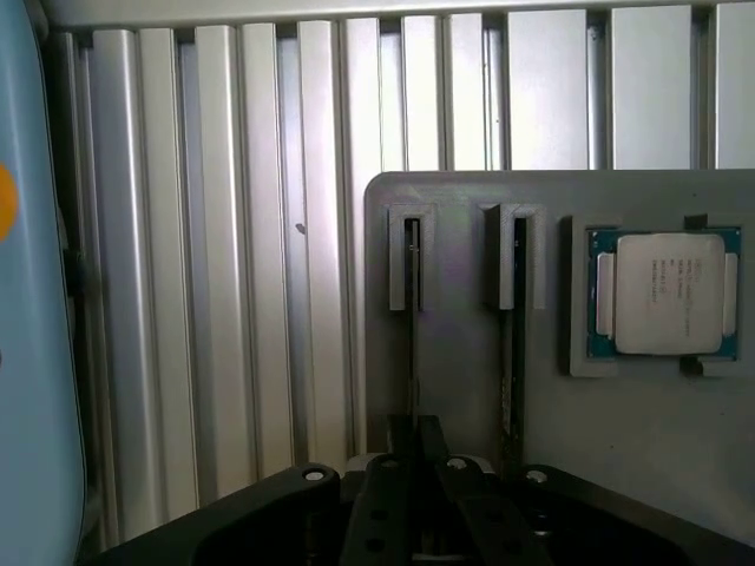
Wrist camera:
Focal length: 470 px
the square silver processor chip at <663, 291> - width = 0.039 m.
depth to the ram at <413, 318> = 0.168 m.
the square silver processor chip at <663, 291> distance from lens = 0.161 m.
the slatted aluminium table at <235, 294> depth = 0.186 m.
